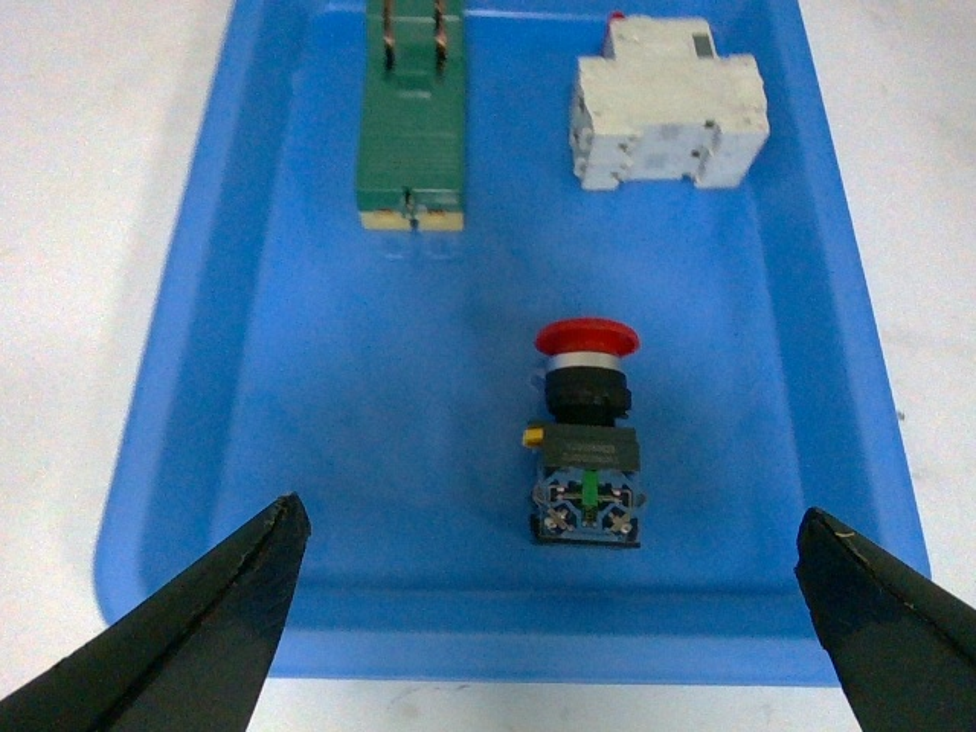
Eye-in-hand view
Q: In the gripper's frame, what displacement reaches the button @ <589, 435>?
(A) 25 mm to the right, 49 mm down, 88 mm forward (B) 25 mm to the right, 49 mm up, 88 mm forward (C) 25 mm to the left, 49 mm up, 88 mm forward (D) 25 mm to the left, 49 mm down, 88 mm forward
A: (A)
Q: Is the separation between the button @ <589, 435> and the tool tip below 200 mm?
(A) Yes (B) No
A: (A)
